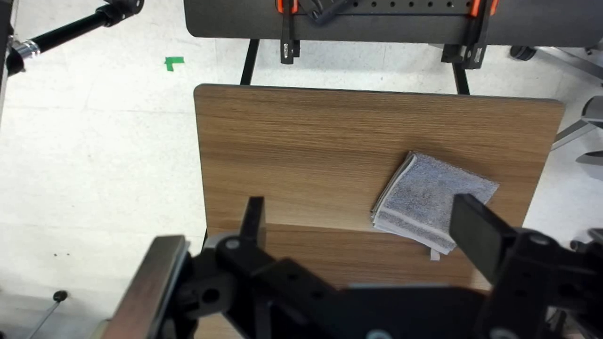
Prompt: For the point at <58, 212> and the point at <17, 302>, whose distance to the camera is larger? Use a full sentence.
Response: Seen from the camera, of the point at <58, 212> and the point at <17, 302> the further one is the point at <17, 302>.

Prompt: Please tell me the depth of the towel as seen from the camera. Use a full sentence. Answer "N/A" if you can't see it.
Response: The distance between the lens and the towel is 0.65m.

